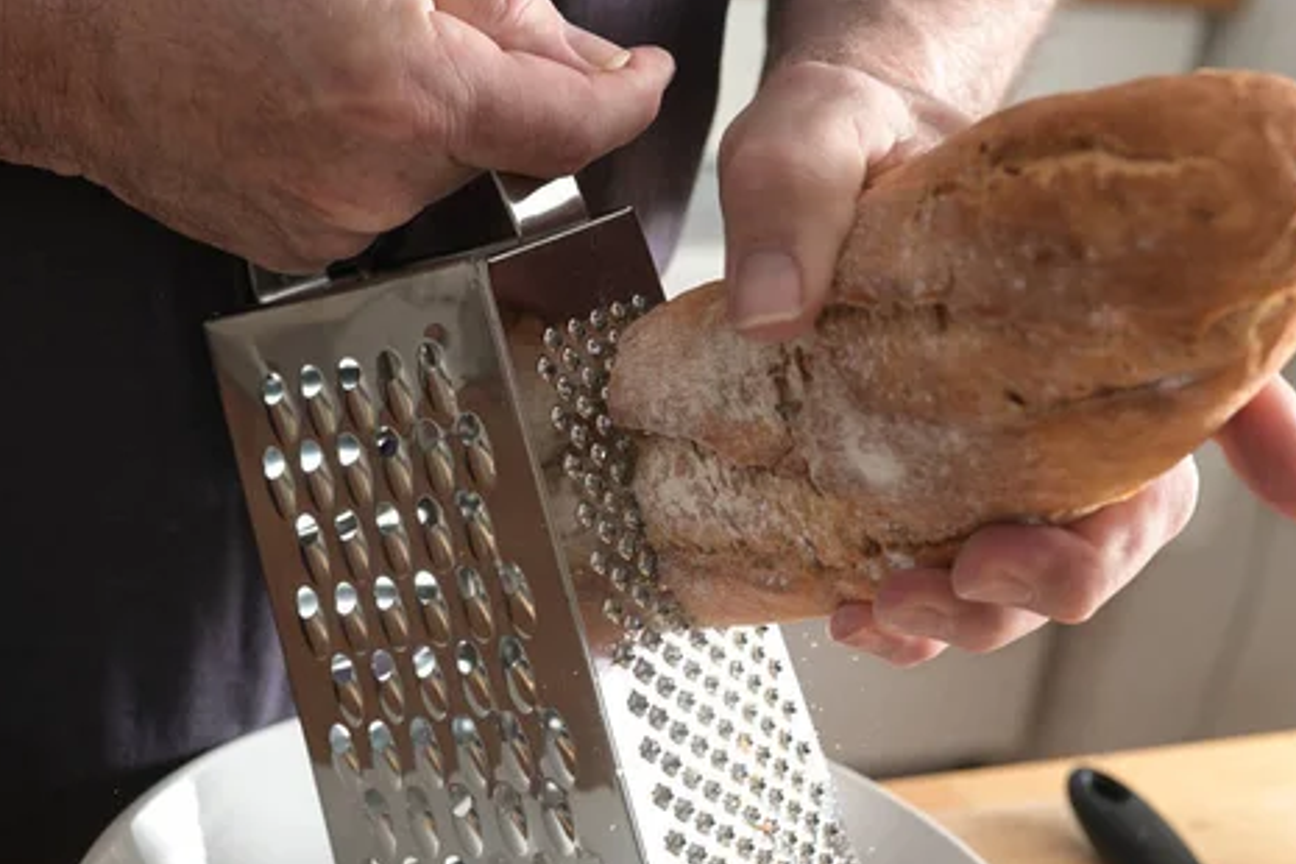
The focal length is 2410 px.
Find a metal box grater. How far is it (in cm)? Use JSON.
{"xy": [525, 678], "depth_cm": 52.0}
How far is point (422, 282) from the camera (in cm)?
49.4
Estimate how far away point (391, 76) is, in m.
0.468
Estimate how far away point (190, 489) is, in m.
0.639
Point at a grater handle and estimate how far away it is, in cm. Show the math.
Position in the image: (447, 229)
Edges: (255, 291), (578, 188)
Span in pixels = √((578 - 255)² + (291 - 188)²) = 339 px
Actual span ≈ 7.2 cm
Depth = focal length × actual span / span in pixels = 2410 × 7.2 / 339 = 51.2 cm
